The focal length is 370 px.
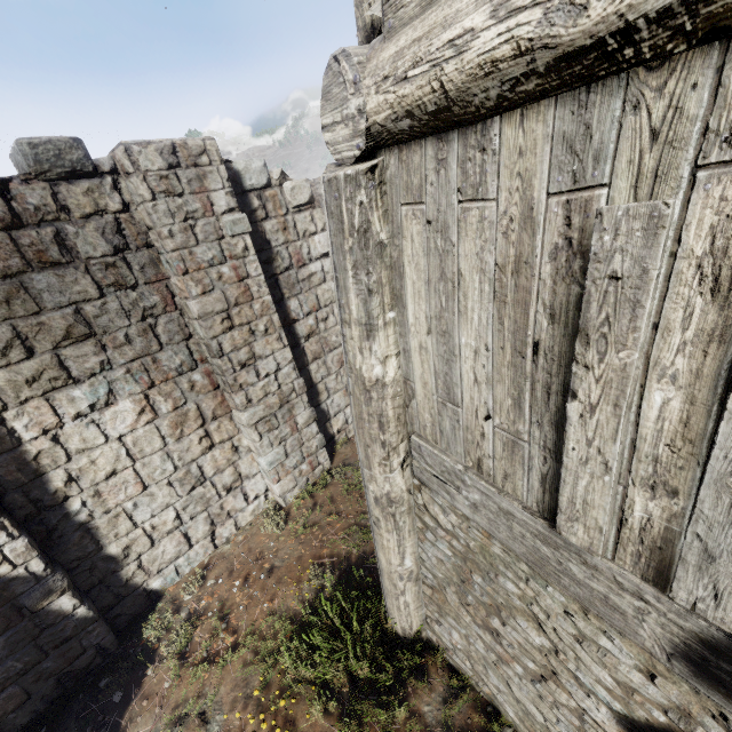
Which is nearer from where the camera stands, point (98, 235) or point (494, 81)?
point (494, 81)

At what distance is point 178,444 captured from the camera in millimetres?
5867

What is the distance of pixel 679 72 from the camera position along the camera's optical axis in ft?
3.49

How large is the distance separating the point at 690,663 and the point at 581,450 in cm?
103

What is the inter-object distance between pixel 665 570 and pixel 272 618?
16.8 feet

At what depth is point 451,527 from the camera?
301cm

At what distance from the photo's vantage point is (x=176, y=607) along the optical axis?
569cm

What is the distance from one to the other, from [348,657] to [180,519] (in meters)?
3.47

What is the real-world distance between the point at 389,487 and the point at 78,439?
4392mm

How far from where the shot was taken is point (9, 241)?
13.7 ft

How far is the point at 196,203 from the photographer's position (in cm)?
520

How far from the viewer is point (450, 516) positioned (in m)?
2.97

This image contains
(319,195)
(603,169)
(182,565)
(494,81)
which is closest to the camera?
(603,169)

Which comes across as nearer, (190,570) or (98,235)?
(98,235)

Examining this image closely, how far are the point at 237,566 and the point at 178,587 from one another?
101 cm

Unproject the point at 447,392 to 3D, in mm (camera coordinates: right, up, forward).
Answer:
(550, -181, 2461)

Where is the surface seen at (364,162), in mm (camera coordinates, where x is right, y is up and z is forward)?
(-11, 1272, 2293)

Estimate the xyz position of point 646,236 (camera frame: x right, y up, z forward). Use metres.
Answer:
(0.94, 0.43, 1.22)

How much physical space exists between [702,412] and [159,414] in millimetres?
6145

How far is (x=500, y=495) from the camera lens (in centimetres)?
228

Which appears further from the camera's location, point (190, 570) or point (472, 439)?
point (190, 570)

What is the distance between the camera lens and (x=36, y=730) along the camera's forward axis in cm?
459

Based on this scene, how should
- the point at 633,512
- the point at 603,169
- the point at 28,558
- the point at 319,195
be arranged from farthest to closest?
the point at 319,195 > the point at 28,558 > the point at 633,512 > the point at 603,169
